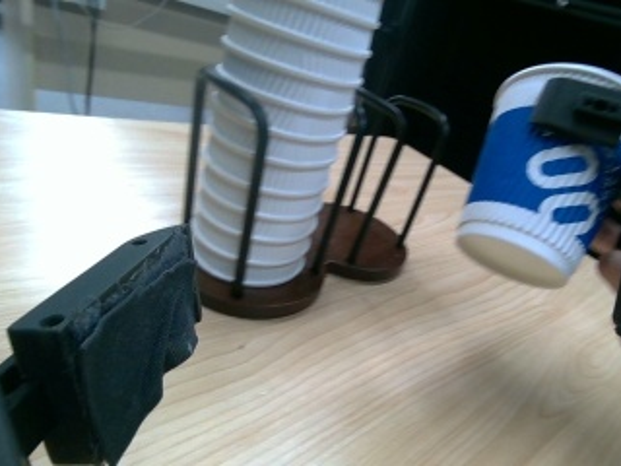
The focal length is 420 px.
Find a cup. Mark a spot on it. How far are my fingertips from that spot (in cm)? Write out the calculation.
Where the fingertips would meet: at (400, 240), depth ~ 11.2 cm
Cup: at (546, 179), depth ~ 18.7 cm
Ahead = object depth - fingertip depth = 18.7 - 11.2 = 7.5 cm
Right of the fingertips ~ 7.2 cm
Down from the fingertips ~ -2.6 cm
Straight-line distance = sqrt(ahead**2 + right**2 + down**2) = sqrt(7.5**2 + 7.2**2 + (-2.6)**2) = 10.7 cm
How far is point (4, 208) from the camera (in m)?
0.269
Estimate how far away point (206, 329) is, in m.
0.238
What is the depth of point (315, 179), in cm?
24.5
